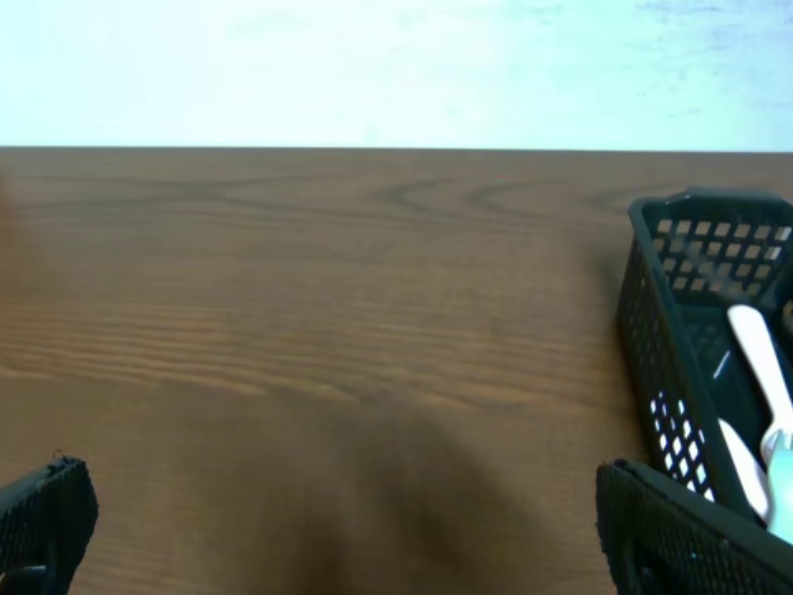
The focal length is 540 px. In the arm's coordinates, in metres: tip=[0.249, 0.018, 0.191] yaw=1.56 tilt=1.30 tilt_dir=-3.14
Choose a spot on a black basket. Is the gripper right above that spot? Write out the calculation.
Black basket: at (726, 242)
Where the gripper would land: below the picture
Offset right in the picture ≈ 0.259 m
Offset up in the picture ≈ 0.248 m
Picture right, in the arm's axes = (cos(yaw), sin(yaw)) = (cos(1.56), sin(1.56)) = (0.011, 1.000)
Picture up, in the arm's axes = (-sin(yaw), cos(yaw)) = (-1.000, 0.011)
Move = offset right · picture right + offset up · picture up = 0.259 · (0.011, 1.000) + 0.248 · (-1.000, 0.011) = (-0.245, 0.262) m
Target = tip + move = (0.249, 0.018) + (-0.245, 0.262) = (0.004, 0.280) m
Length of the move = √((-0.245)² + 0.262²) = 0.359 m
Lined up (within 0.02 m)? 0.359 ≥ 0.02, so no
